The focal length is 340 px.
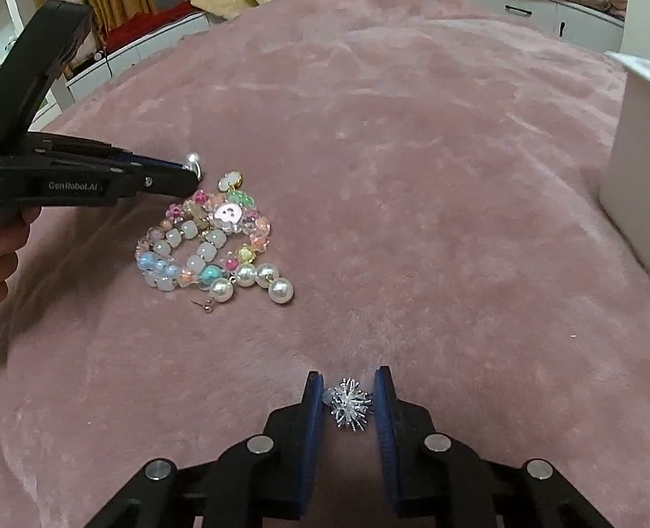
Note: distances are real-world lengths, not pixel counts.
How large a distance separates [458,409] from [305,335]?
67 mm

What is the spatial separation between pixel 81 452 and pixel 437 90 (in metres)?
0.339

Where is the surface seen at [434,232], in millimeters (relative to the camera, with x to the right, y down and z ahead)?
(51, -15, 152)

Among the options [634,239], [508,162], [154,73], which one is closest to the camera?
[634,239]

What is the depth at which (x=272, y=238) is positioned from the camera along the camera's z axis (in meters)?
0.170

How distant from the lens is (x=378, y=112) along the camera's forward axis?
225 millimetres

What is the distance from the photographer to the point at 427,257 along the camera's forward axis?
14.4 cm

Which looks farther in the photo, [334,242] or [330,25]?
[330,25]

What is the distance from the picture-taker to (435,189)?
0.551 feet

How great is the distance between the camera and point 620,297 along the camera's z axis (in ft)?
0.358

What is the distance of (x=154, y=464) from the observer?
0.061 m

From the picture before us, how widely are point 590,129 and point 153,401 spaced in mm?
338

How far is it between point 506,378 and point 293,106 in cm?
24.2

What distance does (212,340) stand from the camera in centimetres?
14.2

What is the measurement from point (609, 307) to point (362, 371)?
4.50 inches

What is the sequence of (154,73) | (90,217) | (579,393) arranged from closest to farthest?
1. (579,393)
2. (90,217)
3. (154,73)

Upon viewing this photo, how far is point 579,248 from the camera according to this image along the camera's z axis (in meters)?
0.130

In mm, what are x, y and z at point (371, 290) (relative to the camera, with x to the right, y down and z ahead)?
(20, 11, 141)

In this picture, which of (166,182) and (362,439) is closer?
(362,439)

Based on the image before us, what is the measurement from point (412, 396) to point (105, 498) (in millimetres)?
146

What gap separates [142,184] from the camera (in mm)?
172

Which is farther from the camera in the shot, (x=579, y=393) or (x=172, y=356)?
(x=172, y=356)

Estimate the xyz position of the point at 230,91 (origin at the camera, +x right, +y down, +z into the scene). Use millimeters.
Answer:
(-90, -164, 279)
